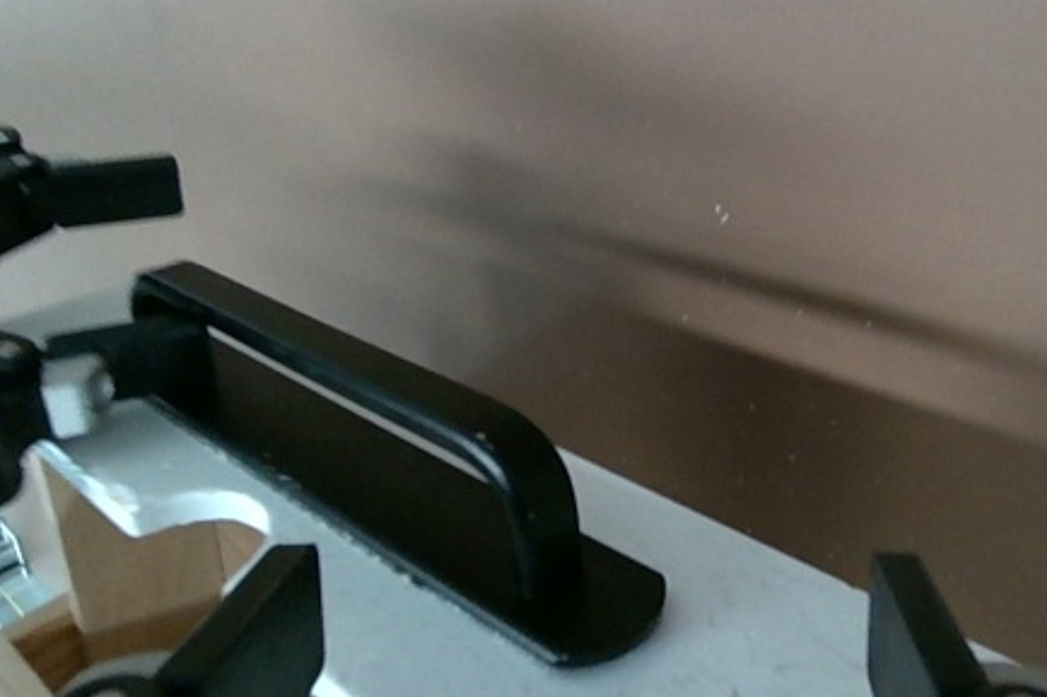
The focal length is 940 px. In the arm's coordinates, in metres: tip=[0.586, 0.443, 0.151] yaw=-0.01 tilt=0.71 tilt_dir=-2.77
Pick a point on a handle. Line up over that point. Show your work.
Handle: at (370, 399)
Where the gripper would land: (940, 291)
Error right in the picture ≈ -0.080 m
Error up in the picture ≈ 0.001 m
Picture right, in the arm's axes = (cos(yaw), sin(yaw)) = (cos(-0.01), sin(-0.01)) = (1.000, -0.010)
Picture up, in the arm's axes = (-sin(yaw), cos(yaw)) = (0.010, 1.000)
Move = error right × picture right + error up × picture up = -0.080 × (1.000, -0.010) + 0.001 × (0.010, 1.000) = (-0.080, 0.002) m
New position = tip + move = (0.586, 0.443) + (-0.080, 0.002) = (0.506, 0.445) m
Length of the move = √((-0.080)² + 0.002²) = 0.080 m
Lined up already (within 0.02 m)? 0.080 ≥ 0.02, so no
